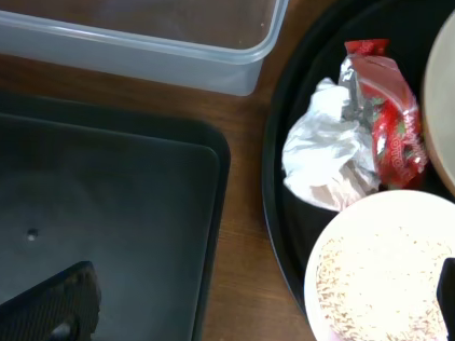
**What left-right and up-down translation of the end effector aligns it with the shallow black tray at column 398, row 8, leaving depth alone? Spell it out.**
right: four inches / up: two inches

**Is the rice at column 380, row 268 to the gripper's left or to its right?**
right

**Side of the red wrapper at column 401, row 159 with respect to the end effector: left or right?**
right

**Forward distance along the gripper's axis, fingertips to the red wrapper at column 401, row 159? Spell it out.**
six inches

